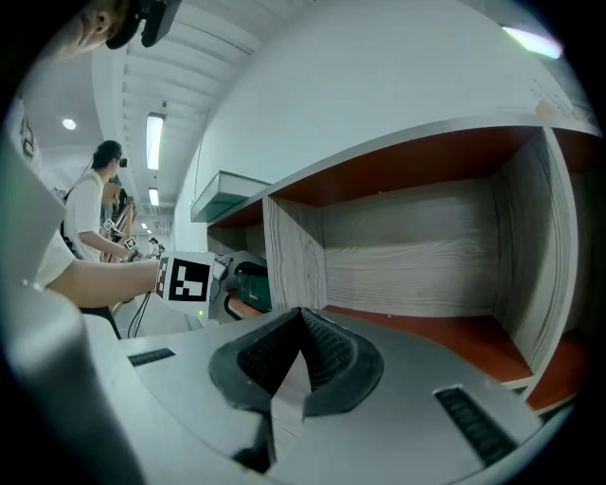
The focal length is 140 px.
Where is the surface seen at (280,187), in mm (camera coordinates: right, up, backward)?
(-28, 67, -174)

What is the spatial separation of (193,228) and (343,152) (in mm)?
1563

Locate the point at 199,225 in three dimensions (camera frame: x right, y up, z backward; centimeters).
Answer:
(-85.9, 11.8, -103.7)

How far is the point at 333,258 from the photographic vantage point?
280 millimetres

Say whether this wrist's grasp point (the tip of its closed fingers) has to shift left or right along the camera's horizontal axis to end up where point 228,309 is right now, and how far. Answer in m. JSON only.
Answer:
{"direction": "left", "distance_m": 0.125}

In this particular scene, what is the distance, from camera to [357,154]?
11.1 cm

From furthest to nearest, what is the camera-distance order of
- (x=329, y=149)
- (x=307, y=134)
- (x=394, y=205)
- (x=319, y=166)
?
(x=307, y=134)
(x=329, y=149)
(x=394, y=205)
(x=319, y=166)

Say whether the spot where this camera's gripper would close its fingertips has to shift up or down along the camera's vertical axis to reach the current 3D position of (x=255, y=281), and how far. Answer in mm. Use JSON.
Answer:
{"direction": "down", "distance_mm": 32}

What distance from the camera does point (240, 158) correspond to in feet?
1.772

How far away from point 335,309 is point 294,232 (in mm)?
177

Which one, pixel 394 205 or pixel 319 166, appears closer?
pixel 319 166

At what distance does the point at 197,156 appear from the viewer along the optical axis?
4.141ft

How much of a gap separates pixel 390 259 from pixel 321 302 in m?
0.156

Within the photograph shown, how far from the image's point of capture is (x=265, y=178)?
1.364 feet

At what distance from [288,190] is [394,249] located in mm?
187

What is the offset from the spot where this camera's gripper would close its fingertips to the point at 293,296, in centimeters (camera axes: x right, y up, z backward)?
(-0.8, -3.5, -10.9)

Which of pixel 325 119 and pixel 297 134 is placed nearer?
pixel 325 119

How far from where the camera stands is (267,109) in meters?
0.420

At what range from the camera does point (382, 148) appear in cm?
9.7

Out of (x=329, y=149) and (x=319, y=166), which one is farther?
(x=329, y=149)

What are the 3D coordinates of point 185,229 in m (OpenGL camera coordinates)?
(-1.641, 0.145, -1.667)

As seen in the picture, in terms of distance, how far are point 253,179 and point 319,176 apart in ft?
0.455

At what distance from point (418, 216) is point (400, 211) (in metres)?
0.029

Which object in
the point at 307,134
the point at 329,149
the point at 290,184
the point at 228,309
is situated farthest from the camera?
the point at 307,134

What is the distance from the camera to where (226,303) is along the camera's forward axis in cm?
22.0

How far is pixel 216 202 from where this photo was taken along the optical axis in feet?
0.736

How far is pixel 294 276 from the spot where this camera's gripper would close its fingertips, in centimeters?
11.4
